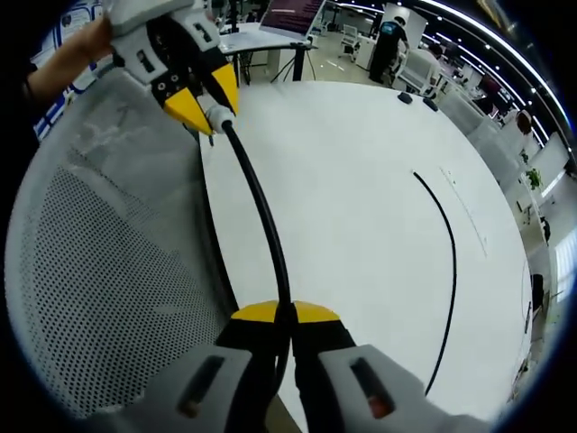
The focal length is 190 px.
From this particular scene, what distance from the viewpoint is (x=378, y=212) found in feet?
0.971

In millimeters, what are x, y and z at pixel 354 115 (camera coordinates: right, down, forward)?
(176, -278, 434)

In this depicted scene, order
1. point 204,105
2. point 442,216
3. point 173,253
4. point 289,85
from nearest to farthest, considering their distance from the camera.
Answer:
point 173,253, point 442,216, point 204,105, point 289,85

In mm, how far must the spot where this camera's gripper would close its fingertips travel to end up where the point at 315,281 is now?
116

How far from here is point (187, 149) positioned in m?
0.299

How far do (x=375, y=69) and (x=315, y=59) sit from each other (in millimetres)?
1153

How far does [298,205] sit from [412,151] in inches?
14.35

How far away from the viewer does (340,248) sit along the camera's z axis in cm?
26.1

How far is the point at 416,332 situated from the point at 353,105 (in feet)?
1.874

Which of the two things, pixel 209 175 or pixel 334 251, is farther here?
pixel 209 175

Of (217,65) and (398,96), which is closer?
(217,65)

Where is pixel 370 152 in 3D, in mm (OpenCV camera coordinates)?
(174, -142, 365)

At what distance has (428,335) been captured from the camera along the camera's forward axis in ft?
0.668

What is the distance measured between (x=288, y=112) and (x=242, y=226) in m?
0.304

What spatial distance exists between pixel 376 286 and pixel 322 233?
11.2 cm

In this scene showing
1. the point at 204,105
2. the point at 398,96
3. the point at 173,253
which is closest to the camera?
the point at 173,253

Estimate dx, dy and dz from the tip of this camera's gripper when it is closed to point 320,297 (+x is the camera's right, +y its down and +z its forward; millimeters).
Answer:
(36, 38, 101)

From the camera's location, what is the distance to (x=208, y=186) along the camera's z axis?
0.939ft

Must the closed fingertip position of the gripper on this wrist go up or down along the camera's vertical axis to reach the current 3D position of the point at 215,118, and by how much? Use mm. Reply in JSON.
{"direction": "up", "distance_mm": 137}

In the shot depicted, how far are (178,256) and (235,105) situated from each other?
0.587 feet

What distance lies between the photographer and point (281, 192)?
0.293m

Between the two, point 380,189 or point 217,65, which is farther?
point 380,189

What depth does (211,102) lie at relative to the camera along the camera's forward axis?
403mm

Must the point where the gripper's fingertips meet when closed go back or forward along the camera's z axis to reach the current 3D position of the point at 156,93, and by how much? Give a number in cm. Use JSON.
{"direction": "back", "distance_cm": 3.3}

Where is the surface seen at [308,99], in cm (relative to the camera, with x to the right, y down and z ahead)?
(5.4, -32.3, 44.2)

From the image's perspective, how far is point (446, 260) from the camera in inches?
10.55

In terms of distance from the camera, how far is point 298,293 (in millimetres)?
227
